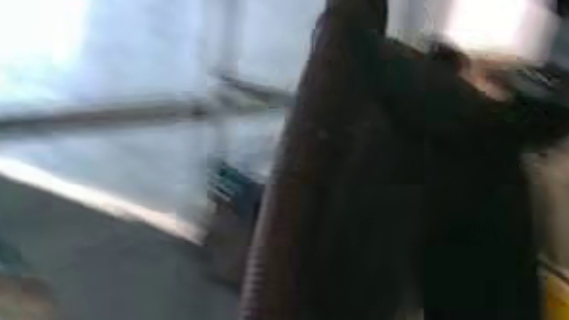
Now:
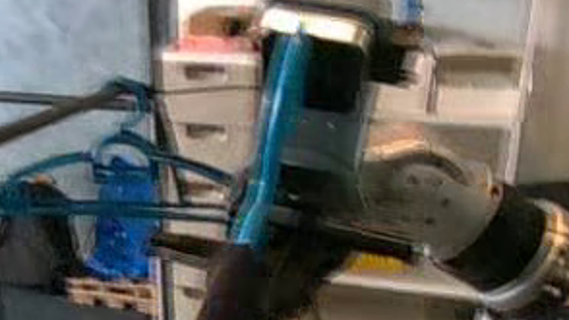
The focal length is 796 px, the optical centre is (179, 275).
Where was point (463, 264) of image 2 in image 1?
moved
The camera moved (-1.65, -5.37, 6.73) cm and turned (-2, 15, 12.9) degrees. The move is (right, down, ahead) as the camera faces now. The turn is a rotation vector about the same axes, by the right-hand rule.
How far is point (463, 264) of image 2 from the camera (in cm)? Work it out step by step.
In image 1: it moved, so can't triangulate
Estimated depth ≈ 44.8 cm
